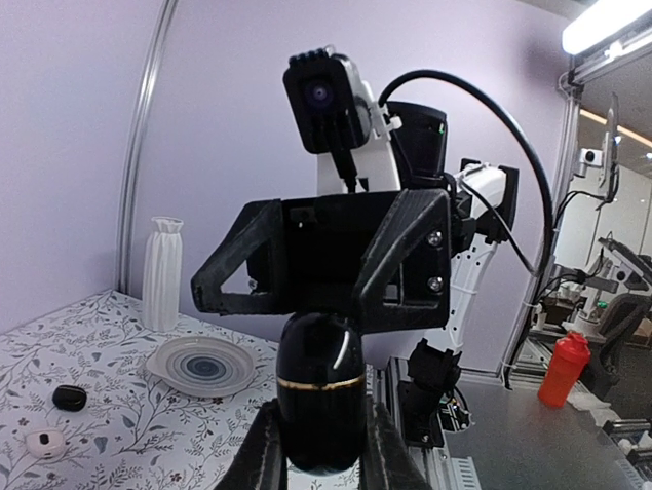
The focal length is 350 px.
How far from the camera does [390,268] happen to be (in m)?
0.119

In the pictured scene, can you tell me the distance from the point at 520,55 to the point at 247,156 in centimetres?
67.7

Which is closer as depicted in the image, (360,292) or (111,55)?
(360,292)

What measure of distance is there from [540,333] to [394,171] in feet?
3.859

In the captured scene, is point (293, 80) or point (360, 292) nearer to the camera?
point (360, 292)

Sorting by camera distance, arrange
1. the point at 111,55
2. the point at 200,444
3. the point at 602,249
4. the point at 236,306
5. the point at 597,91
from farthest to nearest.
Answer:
the point at 602,249 → the point at 111,55 → the point at 597,91 → the point at 200,444 → the point at 236,306

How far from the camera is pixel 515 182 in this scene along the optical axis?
460 millimetres

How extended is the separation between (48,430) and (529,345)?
1.226 metres

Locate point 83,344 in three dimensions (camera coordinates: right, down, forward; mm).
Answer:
(-467, 195, 547)

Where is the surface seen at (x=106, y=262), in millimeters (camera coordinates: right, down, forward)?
(-572, 47, 790)

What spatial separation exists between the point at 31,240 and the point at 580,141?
120.6 centimetres

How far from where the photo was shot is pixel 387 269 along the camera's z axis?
11.8 cm

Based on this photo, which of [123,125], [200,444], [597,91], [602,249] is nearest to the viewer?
[200,444]

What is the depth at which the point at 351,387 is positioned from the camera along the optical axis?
7.5 centimetres

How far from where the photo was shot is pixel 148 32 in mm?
703

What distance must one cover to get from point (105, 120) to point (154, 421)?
2.143 feet

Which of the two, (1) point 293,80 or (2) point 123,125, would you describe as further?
(2) point 123,125

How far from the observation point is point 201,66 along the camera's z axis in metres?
0.745

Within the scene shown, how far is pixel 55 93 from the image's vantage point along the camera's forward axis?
1.637ft

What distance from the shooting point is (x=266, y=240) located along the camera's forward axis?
0.185 meters

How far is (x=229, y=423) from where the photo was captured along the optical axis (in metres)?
0.472

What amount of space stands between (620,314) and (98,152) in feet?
6.489

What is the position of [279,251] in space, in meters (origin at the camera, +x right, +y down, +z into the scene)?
(-0.026, 0.003, 0.195)
